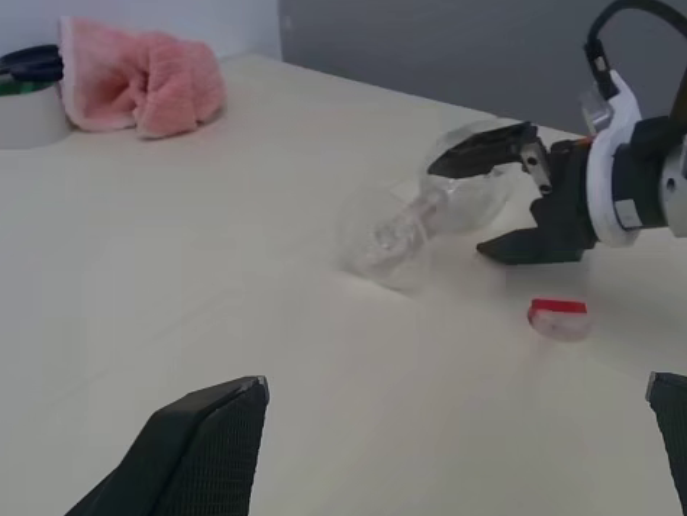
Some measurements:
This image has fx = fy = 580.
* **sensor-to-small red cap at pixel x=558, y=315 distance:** 36.3 cm
